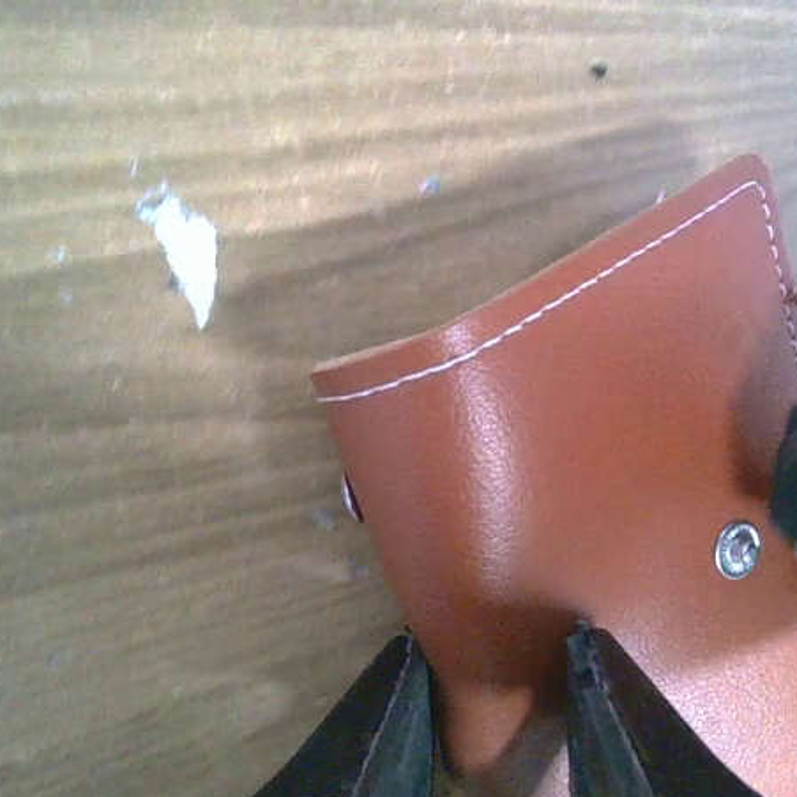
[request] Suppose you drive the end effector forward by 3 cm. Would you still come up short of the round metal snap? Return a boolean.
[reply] false
